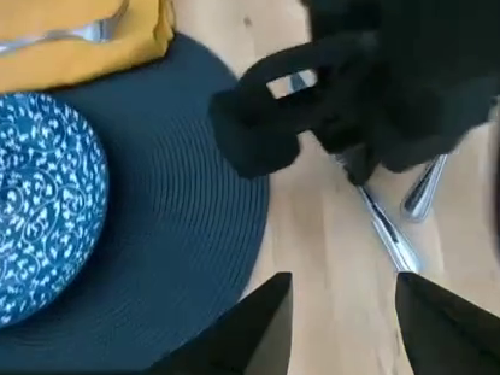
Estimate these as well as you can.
In standard image coordinates, is the x value of the blue-white patterned dish at (13, 181) less than half the image width? Answer: yes
If the blue-white patterned dish at (13, 181) were knocked straight sideways toward the closer of the photo's left and right edges, which edge would it head for, right or left? Answer: left
